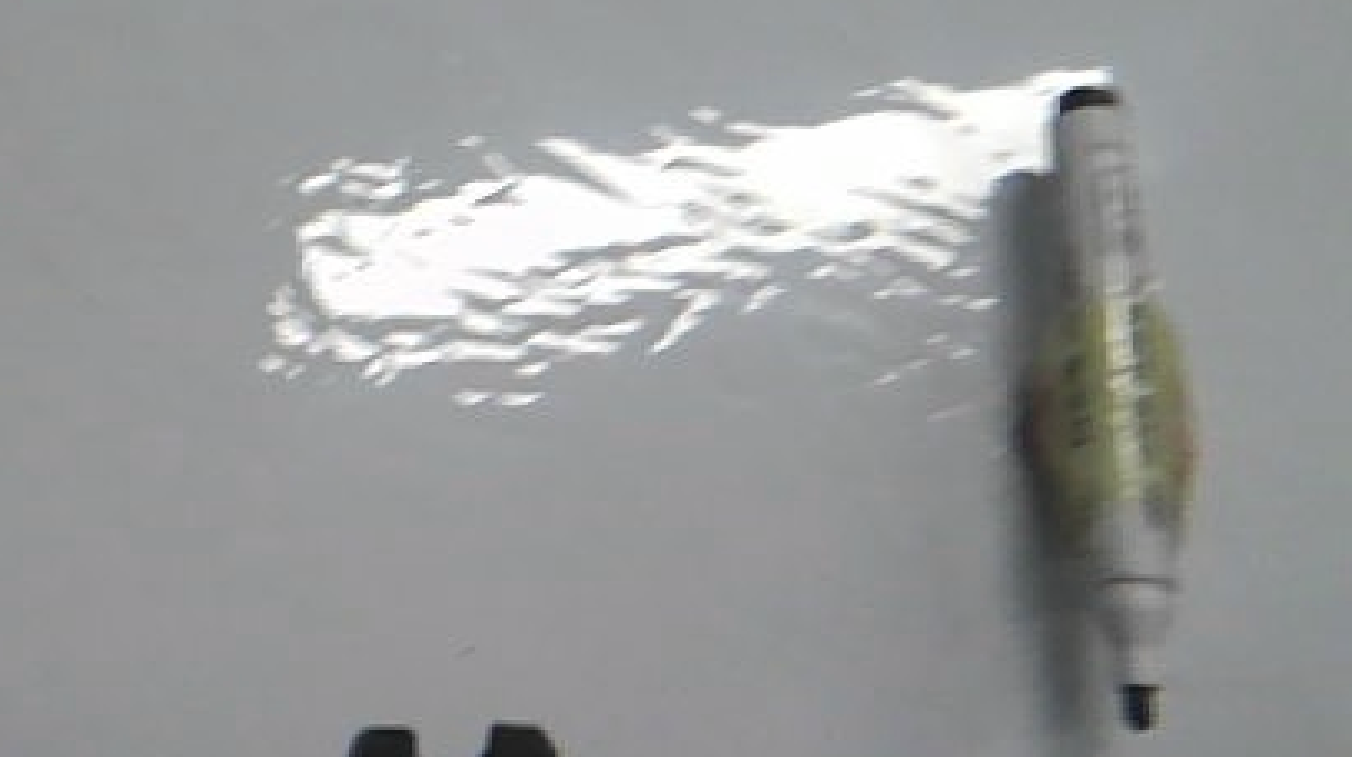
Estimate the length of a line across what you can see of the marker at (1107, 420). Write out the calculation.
Physical span ~ 11.9 cm
Opposite edges: (1058, 101), (1154, 721)
Span in the image = sqrt((1154 - 1058)**2 + (721 - 101)**2) = 627 px
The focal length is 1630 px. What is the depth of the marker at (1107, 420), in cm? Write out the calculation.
Depth = focal length * physical span / span in the image = 1630 * 11.9 / 627 = 30.9 cm
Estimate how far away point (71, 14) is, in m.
0.335
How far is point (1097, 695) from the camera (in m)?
0.302
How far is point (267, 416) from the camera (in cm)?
31.0
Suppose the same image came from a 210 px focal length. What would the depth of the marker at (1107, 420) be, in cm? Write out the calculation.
Depth = focal length * physical span / span in the image = 210 * 11.9 / 627 = 4.0 cm
